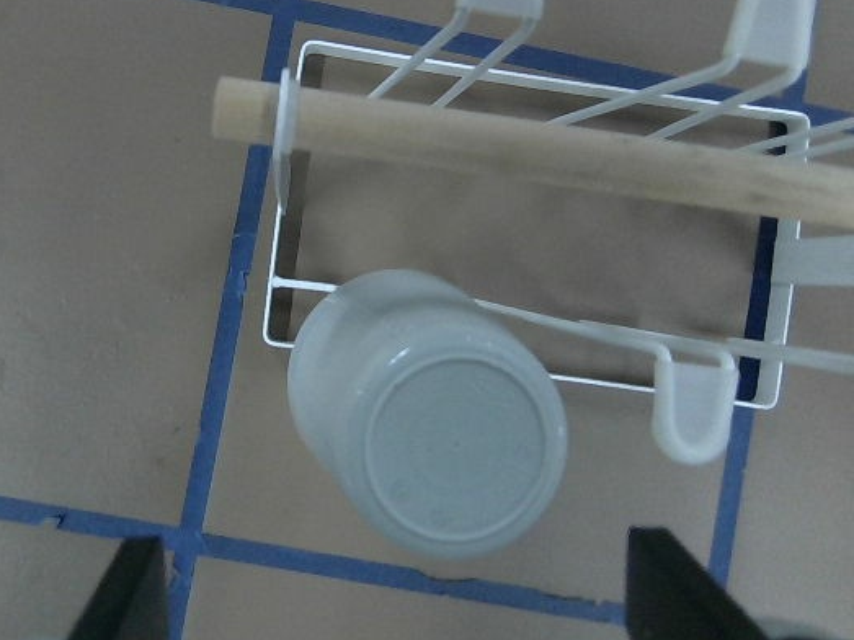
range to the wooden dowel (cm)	16.2
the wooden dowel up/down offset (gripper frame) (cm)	8.9 up
